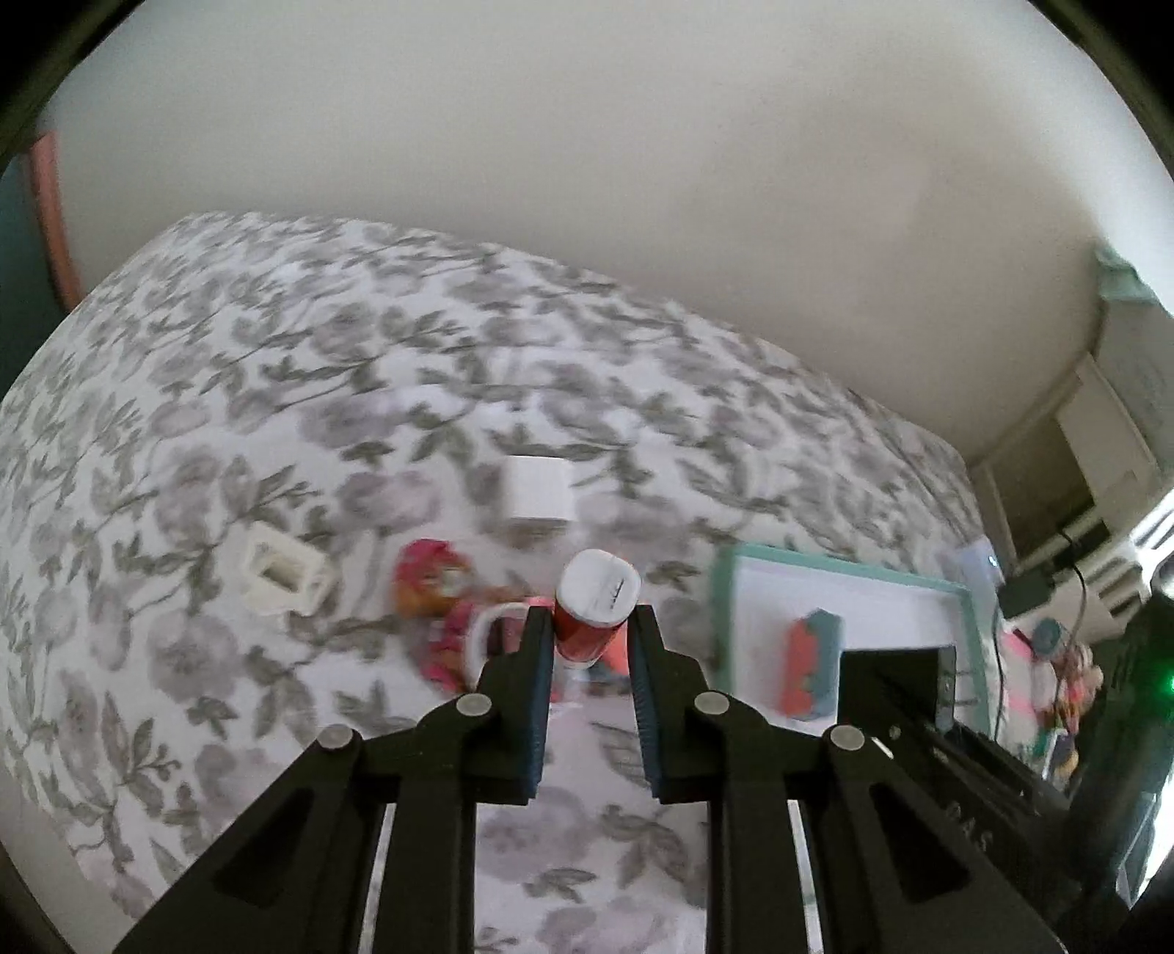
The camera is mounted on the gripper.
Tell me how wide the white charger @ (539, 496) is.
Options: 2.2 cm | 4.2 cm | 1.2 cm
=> 4.2 cm
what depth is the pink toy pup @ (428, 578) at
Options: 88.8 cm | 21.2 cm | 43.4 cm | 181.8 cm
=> 21.2 cm
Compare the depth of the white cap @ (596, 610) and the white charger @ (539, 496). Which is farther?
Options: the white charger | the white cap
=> the white charger
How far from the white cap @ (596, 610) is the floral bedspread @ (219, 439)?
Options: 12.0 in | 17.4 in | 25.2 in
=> 12.0 in
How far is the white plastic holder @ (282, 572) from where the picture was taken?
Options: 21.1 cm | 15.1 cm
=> 21.1 cm
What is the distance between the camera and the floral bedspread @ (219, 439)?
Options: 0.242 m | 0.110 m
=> 0.242 m
